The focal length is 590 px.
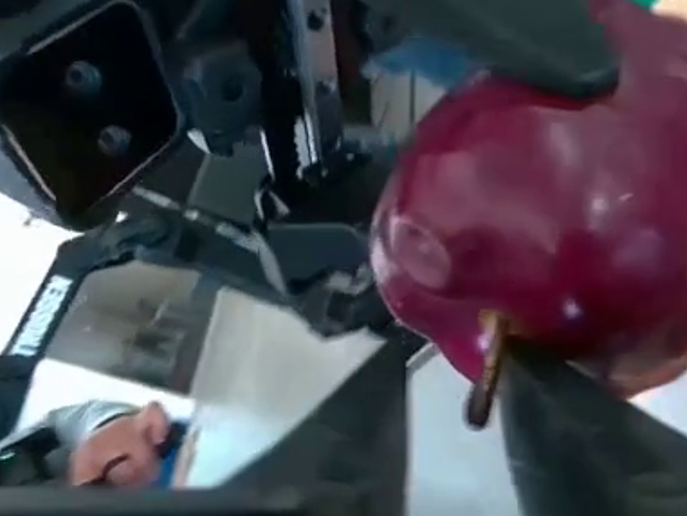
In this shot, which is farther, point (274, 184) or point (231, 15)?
point (274, 184)

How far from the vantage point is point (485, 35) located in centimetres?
9.5

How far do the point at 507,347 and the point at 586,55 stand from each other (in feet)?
0.166

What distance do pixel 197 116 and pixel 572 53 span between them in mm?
107

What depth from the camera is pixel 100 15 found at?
0.141 metres

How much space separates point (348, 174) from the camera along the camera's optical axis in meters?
0.183

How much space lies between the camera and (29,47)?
13.2 cm

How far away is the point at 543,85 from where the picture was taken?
0.096m

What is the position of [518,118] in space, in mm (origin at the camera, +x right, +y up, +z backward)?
(29, 23, -96)

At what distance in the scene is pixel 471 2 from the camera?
95 millimetres

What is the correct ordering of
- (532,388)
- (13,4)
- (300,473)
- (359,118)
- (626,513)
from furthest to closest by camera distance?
(359,118)
(13,4)
(532,388)
(626,513)
(300,473)

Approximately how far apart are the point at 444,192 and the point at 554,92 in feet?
0.082

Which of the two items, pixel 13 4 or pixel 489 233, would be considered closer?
pixel 489 233

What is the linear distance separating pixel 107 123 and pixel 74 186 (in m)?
0.018

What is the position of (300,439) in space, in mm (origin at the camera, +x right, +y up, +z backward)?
(-5, -20, -67)

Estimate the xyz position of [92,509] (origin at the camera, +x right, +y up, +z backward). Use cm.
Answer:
(-1.5, -1.6, -3.7)

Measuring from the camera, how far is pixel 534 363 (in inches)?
3.56

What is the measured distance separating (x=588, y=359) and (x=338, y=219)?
0.097 metres

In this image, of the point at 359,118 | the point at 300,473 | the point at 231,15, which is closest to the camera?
the point at 300,473

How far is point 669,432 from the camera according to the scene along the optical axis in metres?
0.062

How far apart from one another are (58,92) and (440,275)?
0.099 metres

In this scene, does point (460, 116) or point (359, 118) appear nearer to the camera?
point (460, 116)

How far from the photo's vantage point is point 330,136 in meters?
0.183
